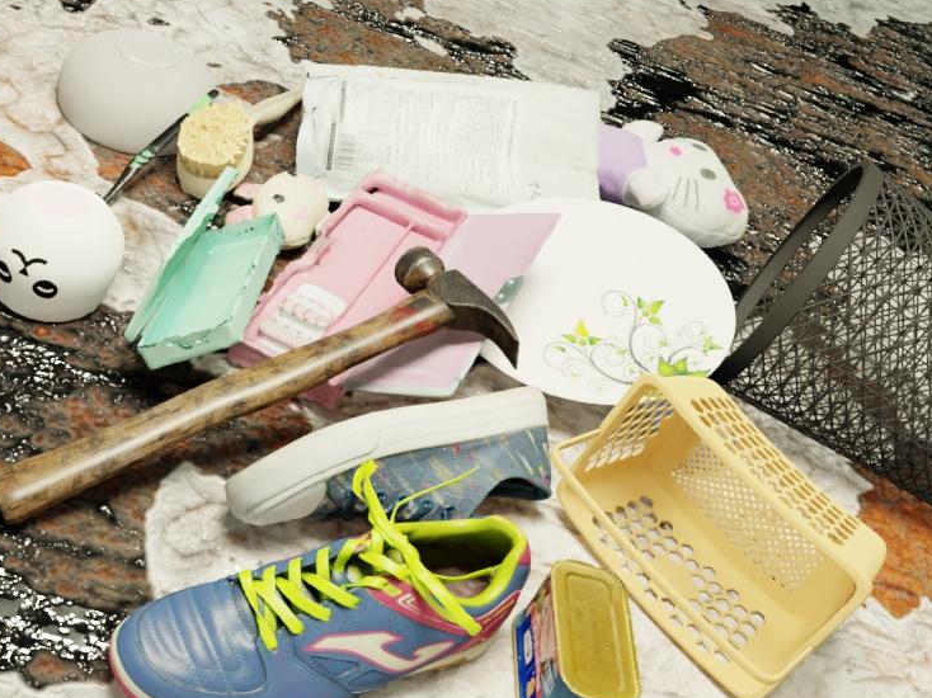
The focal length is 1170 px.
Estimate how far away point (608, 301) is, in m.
0.912
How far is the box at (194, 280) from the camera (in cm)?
79.5
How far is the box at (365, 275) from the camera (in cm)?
86.1
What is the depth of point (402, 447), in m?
0.693
